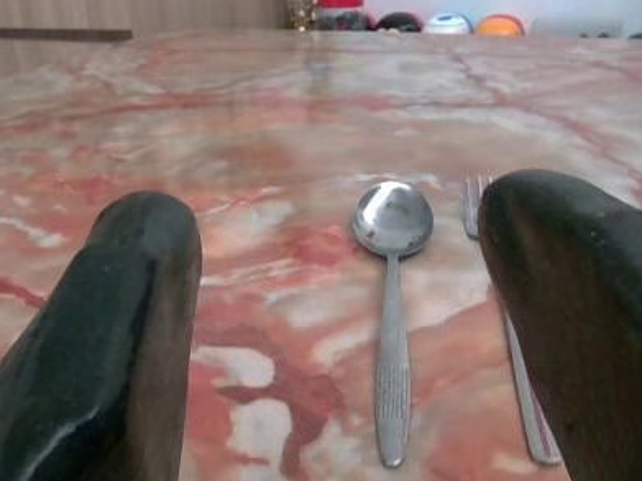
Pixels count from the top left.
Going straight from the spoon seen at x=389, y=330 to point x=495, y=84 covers 440 millimeters.
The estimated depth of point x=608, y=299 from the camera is 71 millimeters.
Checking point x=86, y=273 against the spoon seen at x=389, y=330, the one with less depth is point x=86, y=273.
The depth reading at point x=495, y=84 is 647 millimeters.
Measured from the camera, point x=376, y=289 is 308 millimeters away.
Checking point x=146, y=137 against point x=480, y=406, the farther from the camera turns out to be point x=146, y=137.
